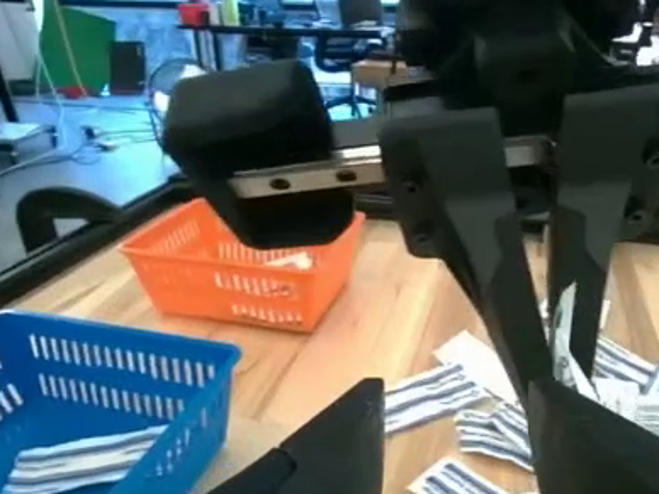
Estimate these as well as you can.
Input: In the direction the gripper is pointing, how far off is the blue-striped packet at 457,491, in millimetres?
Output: About 131 mm
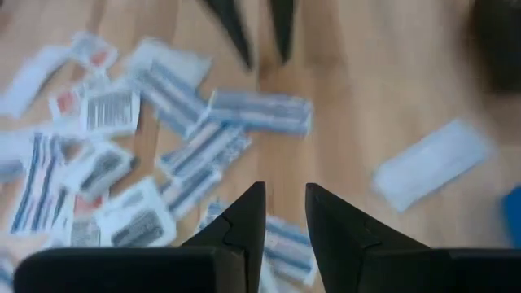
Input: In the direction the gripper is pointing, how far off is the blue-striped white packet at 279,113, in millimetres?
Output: About 123 mm
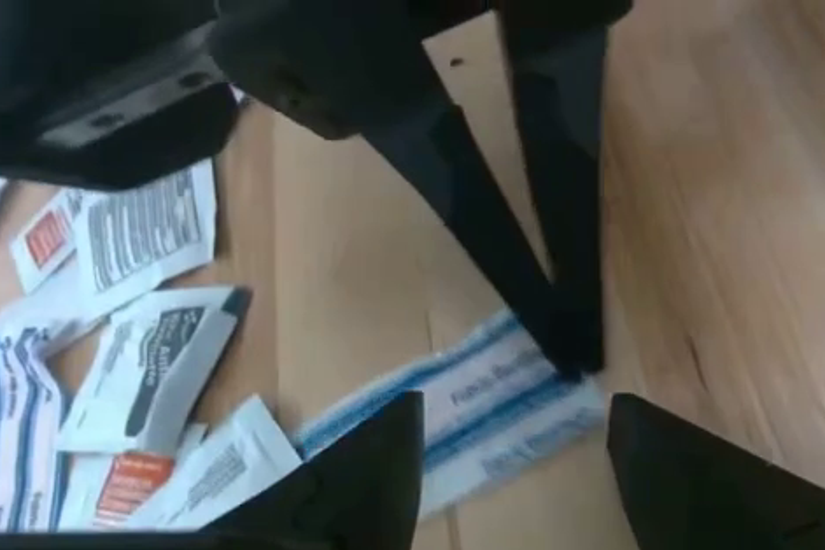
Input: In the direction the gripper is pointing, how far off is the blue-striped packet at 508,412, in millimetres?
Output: About 10 mm
